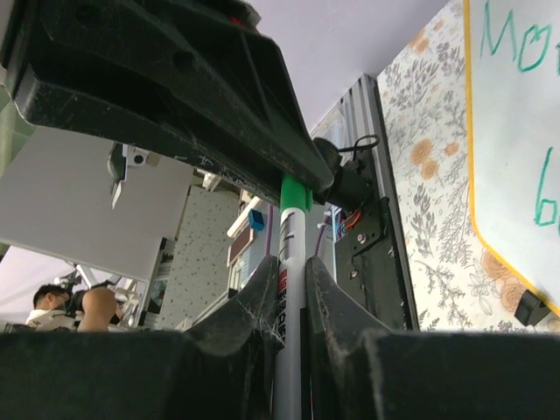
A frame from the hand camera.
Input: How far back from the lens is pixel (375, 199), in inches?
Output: It's about 22.8 in away.
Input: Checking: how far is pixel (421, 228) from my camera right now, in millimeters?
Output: Estimated at 481 mm.
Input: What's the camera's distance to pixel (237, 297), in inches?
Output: Depth: 3.8 in.
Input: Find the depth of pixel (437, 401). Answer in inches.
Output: Pixel (437, 401) sits about 1.2 in away.
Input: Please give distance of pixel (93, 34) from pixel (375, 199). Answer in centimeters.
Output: About 50.1 cm, straight-line.
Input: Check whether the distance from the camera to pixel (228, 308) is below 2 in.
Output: no
